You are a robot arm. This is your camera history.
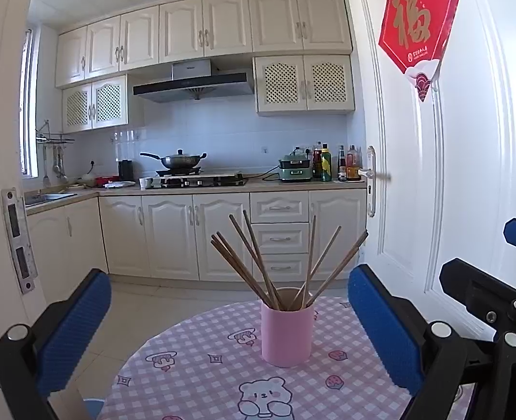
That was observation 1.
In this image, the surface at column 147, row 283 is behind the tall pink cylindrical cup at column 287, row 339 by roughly 1.8 metres.
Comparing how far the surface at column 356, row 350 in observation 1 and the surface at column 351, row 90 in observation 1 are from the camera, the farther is the surface at column 351, row 90 in observation 1.
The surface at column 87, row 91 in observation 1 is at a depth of 2.2 metres.
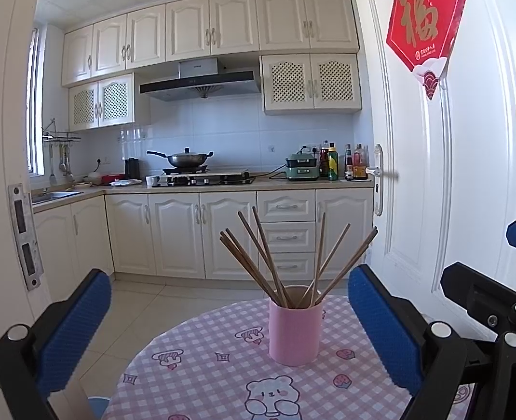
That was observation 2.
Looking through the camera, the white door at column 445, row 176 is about 0.6 metres away.
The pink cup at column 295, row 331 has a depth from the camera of 0.4 metres.
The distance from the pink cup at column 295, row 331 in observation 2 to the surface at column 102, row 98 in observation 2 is 2.6 metres.
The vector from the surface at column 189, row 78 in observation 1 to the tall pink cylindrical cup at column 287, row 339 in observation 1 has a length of 2.1 metres.
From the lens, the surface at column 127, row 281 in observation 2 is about 2.2 metres away.
